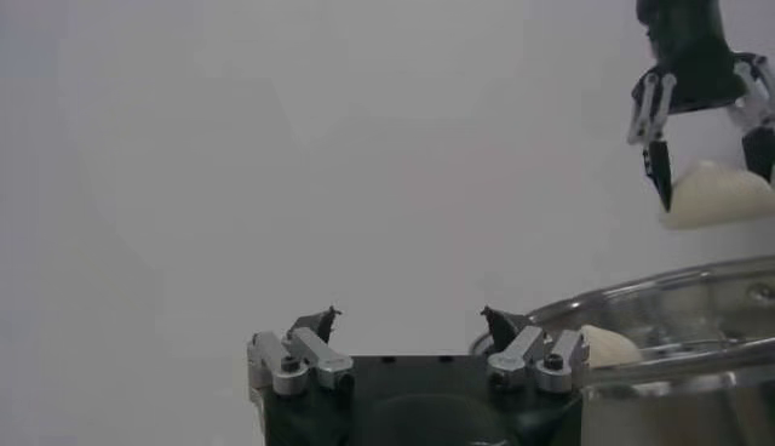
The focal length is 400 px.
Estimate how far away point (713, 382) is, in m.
0.183
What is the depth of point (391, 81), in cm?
68.2
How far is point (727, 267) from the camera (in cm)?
37.9
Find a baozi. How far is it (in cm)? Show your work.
Pixel: (719, 194)
Opposite edges: (711, 161), (720, 223)
Apparent size = sqrt((720 - 711)^2 + (223 - 161)^2) = 63 px
Real size ≈ 5.0 cm
Distance = focal length * real size / apparent size = 400 * 5.0 / 63 = 31.7 cm
